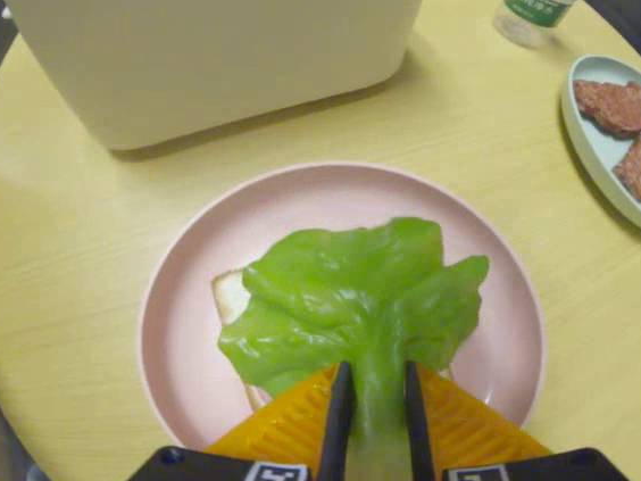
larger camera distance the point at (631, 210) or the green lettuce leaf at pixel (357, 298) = The point at (631, 210)
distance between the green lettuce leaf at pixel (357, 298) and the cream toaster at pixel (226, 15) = 145 millimetres
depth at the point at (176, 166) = 214 millimetres
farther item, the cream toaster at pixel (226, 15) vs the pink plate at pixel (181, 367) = The pink plate
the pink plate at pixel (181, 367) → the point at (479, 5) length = 432 millimetres
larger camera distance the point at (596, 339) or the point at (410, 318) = The point at (596, 339)
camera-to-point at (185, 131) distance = 203 millimetres
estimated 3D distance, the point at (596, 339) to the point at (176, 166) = 294 millimetres
